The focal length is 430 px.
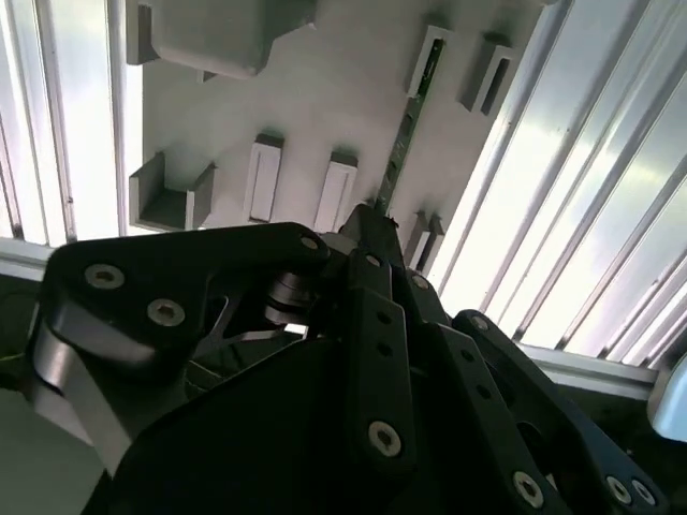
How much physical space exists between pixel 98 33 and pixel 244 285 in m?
0.227

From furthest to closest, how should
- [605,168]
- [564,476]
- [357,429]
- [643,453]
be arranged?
[643,453] → [605,168] → [564,476] → [357,429]

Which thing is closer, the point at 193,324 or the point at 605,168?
the point at 193,324

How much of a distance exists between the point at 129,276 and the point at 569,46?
0.852 ft

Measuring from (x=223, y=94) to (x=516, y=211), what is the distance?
20.4 cm

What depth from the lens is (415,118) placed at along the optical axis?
23.0 centimetres

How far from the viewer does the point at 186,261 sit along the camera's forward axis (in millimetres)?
87

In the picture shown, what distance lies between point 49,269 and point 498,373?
0.333 ft

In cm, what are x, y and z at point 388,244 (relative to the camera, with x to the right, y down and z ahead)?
(1.6, -0.4, 14.7)

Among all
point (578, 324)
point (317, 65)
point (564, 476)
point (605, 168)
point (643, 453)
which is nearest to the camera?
point (564, 476)

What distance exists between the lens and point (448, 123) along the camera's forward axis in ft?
0.834

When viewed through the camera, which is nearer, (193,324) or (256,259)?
(193,324)

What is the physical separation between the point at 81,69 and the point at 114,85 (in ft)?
0.066

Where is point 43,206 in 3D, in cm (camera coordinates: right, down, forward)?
(-21.5, -3.4, 30.2)

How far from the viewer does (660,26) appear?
22.9 cm

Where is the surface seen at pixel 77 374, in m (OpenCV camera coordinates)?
(-0.045, 0.021, 0.072)

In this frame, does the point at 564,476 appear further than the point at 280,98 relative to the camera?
No

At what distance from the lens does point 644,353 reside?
356mm

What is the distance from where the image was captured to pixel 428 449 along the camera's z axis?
0.251 feet

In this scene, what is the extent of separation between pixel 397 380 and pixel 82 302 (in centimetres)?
5.5

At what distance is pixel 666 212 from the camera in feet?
0.941

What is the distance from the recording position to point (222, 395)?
2.70 inches

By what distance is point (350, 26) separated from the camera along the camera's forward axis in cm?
22.9
